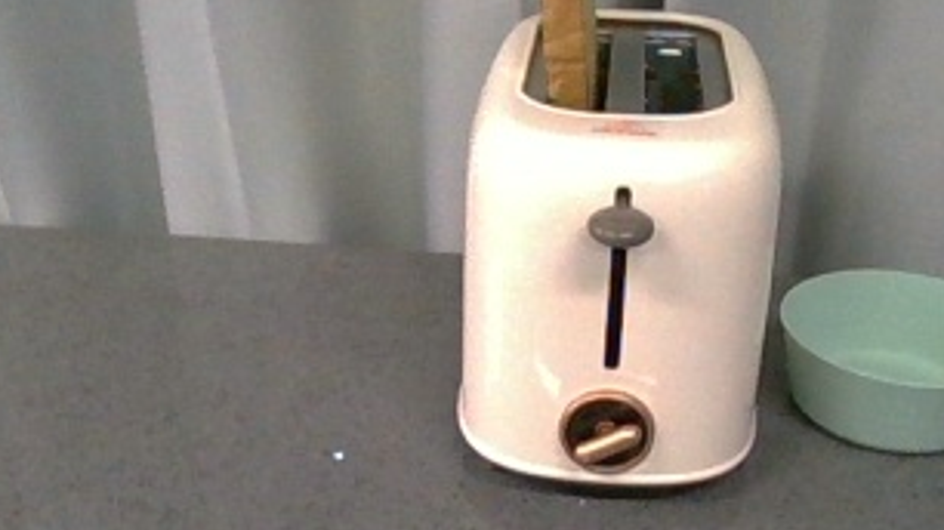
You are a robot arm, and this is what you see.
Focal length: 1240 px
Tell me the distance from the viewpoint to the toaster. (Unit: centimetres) About 45.6 centimeters.
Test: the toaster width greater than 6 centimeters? Yep.
